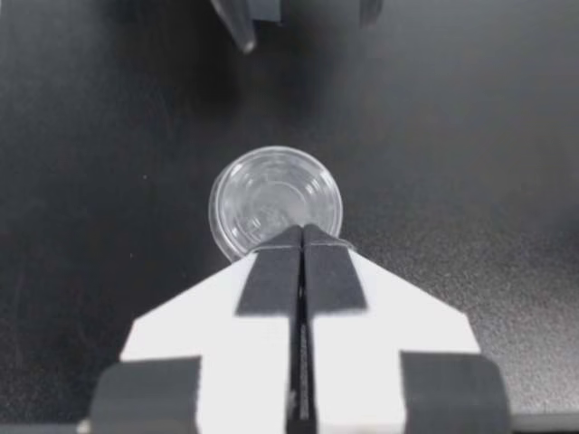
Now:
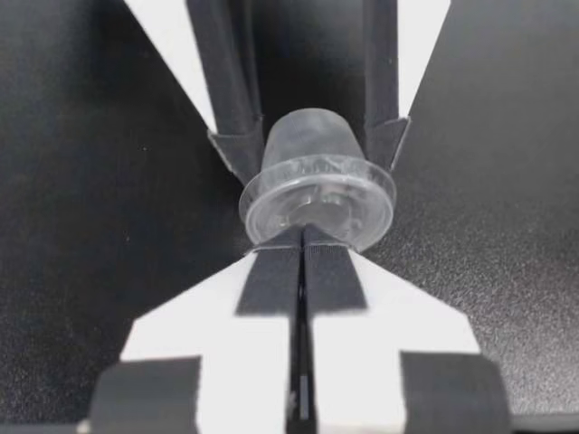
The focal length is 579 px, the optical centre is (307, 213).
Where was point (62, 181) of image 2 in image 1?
[72, 202]
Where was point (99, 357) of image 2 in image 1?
[106, 357]
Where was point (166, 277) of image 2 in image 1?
[164, 285]
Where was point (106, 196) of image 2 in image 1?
[110, 215]
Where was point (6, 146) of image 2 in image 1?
[22, 172]
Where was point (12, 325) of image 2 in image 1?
[30, 329]
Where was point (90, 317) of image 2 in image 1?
[98, 322]
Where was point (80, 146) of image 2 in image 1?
[86, 171]
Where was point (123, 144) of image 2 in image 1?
[124, 169]
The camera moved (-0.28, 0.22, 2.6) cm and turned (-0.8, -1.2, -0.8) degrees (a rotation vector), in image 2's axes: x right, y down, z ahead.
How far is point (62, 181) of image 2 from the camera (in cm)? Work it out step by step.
In image 1: (72, 202)
Lens distortion: small
With the camera's turn undone = (72, 202) rotated by (0.8, 1.2, 0.8) degrees = (86, 191)
Shift in x = 86 - 62 = 24 px
Pixels from centre = 86 - 307 = -221 px
Depth = (focal length * move right - pixels from centre * move ahead) / shift = (579 * (-0.28) - (-221) * 2.6) / 24 = (-162.12 - (-574.6)) / 24 = 412.48 / 24 = 17.2 cm
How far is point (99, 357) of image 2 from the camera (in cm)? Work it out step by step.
In image 1: (106, 357)
Lens distortion: small
With the camera's turn undone = (106, 357) rotated by (0.8, 1.2, 0.8) degrees = (118, 345)
Shift in x = 118 - 99 = 19 px
Pixels from centre = 118 - 307 = -189 px
Depth = (focal length * move right - pixels from centre * move ahead) / shift = (579 * (-0.28) - (-189) * 2.6) / 19 = (-162.12 - (-491.4)) / 19 = 329.28 / 19 = 17.3 cm
